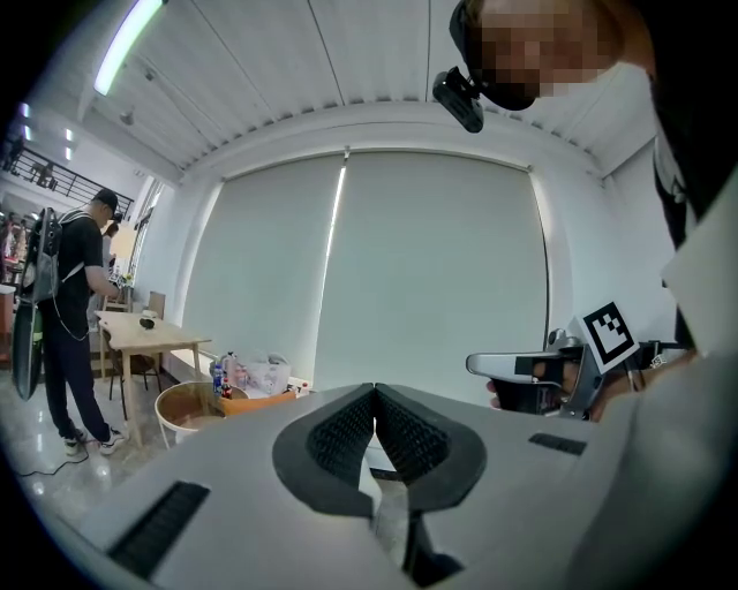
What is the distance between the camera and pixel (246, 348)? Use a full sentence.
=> Pixel (246, 348) has a depth from the camera of 1.274m.
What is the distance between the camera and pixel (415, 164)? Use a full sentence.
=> Pixel (415, 164) has a depth from the camera of 1.216m.
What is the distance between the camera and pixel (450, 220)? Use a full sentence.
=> Pixel (450, 220) has a depth from the camera of 1.129m.
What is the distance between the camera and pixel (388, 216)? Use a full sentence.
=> Pixel (388, 216) has a depth from the camera of 1.200m.
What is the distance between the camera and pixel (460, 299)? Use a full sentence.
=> Pixel (460, 299) has a depth from the camera of 1.069m.
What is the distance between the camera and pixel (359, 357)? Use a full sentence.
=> Pixel (359, 357) has a depth from the camera of 1.128m.
